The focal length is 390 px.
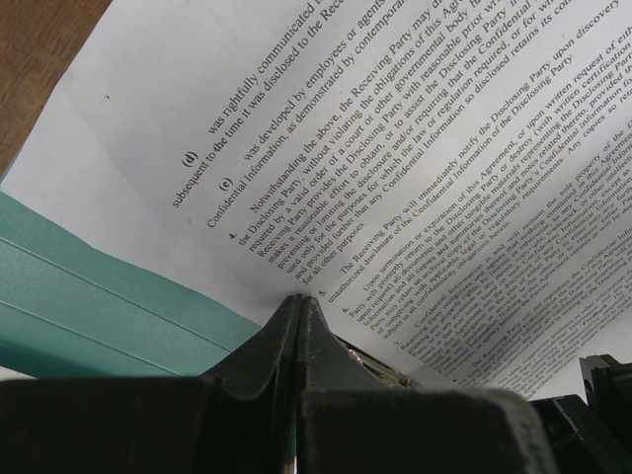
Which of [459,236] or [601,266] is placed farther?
[601,266]

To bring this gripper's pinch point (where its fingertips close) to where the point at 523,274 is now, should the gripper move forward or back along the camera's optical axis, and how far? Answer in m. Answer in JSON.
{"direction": "forward", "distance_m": 0.021}

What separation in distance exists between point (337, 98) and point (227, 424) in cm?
9.9

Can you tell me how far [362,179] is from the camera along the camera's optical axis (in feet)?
0.434

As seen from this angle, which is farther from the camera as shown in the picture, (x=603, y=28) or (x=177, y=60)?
(x=603, y=28)

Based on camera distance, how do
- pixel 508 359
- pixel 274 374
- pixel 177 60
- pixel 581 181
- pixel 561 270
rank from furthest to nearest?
1. pixel 508 359
2. pixel 561 270
3. pixel 581 181
4. pixel 177 60
5. pixel 274 374

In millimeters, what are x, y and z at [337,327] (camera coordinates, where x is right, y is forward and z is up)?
(6, 160, -36)

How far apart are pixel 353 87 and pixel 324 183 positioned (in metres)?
0.032

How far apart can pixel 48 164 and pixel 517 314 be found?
0.632ft

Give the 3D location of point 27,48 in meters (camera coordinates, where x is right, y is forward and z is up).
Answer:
(-0.073, 0.094, 0.047)

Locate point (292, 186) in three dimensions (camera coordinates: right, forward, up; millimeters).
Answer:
(-10, 128, 18)

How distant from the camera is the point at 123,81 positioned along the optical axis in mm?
101

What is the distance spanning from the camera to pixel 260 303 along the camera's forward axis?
14.9 centimetres

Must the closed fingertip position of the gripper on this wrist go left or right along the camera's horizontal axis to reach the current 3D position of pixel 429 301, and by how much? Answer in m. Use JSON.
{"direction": "right", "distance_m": 0.054}

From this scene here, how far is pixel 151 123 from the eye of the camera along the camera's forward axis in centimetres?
10.9

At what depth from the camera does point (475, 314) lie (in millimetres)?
175

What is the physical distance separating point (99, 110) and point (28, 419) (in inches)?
3.77

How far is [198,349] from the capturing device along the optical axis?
0.496ft

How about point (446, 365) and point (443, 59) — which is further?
point (446, 365)

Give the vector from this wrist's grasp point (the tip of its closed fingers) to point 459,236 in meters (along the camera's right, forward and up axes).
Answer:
(0.063, 0.004, 0.026)

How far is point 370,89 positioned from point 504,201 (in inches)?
2.79

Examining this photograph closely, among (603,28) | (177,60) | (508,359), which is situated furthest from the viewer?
(508,359)

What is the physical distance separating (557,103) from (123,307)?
0.168m

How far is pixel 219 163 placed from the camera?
0.119 m

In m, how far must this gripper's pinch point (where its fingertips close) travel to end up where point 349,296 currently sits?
0.020

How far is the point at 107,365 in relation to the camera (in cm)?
14.6

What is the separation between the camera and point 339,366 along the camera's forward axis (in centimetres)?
8.1
